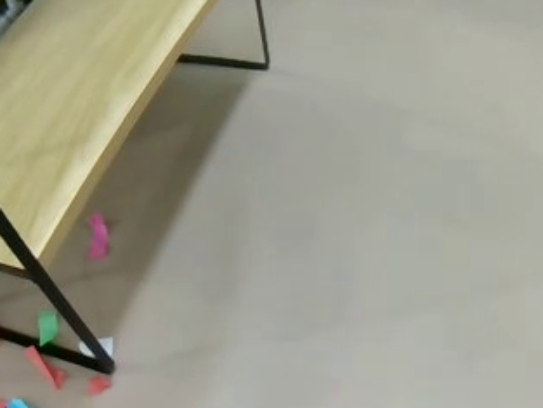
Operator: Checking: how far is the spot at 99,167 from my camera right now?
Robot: 45 cm or so.
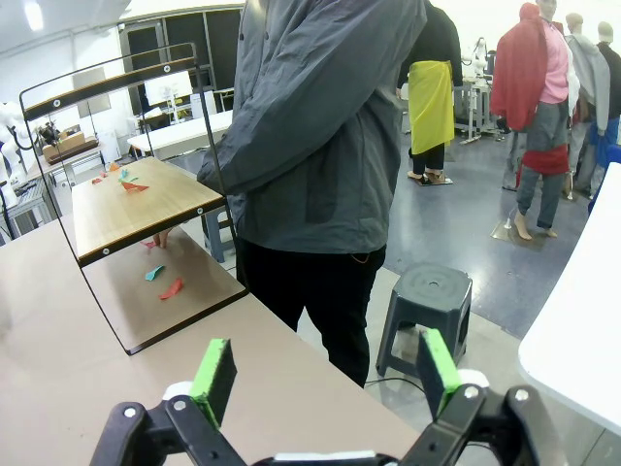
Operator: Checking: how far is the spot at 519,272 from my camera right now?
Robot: 173 cm or so.
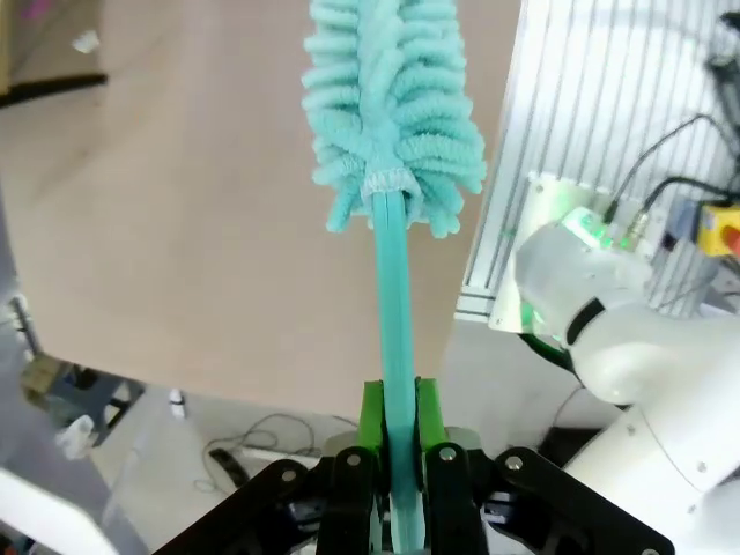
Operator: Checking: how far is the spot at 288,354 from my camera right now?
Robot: 49 cm or so.
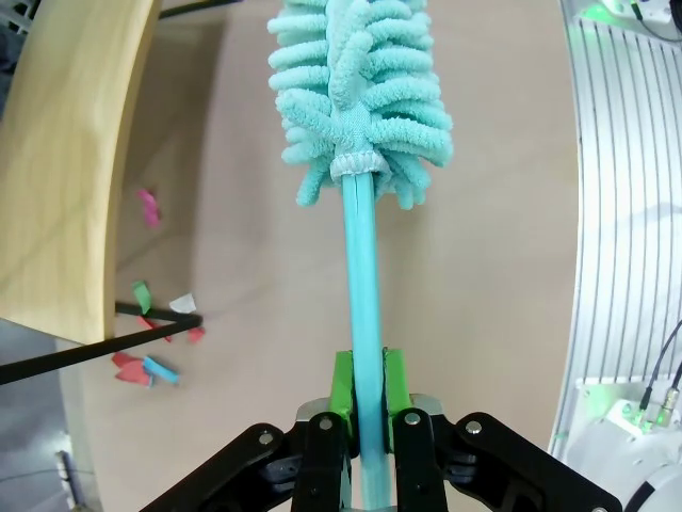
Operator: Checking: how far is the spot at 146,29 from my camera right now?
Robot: 24 cm or so.
